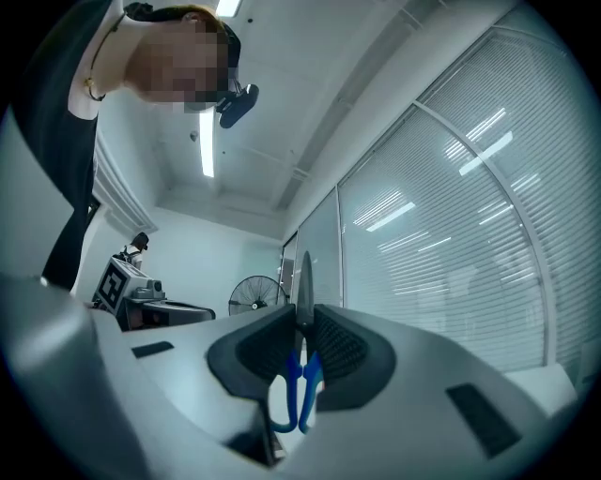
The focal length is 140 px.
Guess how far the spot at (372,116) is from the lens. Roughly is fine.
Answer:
around 105 cm
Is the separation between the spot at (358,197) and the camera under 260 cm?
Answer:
yep
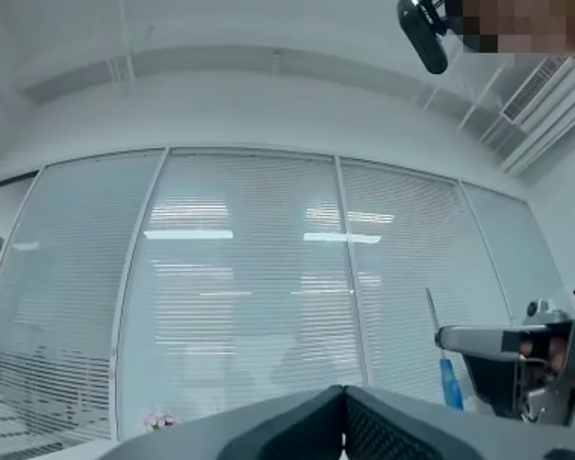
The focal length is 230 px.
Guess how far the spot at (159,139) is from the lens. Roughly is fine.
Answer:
around 141 cm
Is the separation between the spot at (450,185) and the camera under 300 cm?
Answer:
yep
